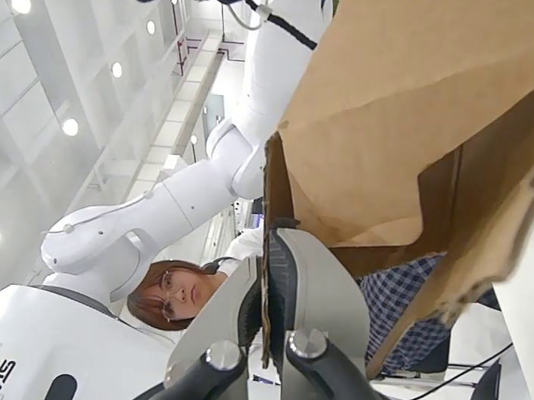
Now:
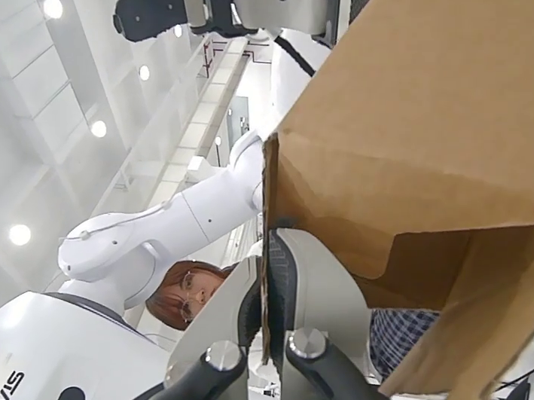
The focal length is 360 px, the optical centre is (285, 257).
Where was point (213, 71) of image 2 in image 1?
[188, 69]
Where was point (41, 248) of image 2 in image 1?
[12, 250]
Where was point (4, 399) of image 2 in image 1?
out of view
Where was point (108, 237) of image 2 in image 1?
[93, 228]
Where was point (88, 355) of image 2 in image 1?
[78, 343]
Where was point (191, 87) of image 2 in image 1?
[165, 85]
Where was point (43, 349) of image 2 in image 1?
[33, 339]
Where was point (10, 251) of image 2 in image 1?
out of view
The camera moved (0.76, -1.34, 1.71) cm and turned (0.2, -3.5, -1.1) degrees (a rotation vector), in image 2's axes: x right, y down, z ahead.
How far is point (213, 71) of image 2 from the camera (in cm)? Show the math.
Match in image 1: (188, 69)
Lens distortion: small
With the camera's turn undone = (188, 69) rotated by (-0.2, 3.5, 1.1) degrees = (215, 72)
Disparity in x = 215 - 213 = 2 px, too small to triangulate
Estimated depth ~ 664.8 cm
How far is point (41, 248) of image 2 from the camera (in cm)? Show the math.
Match in image 1: (12, 250)
Lens distortion: too large to triangulate
Estimated depth ~ 421.8 cm
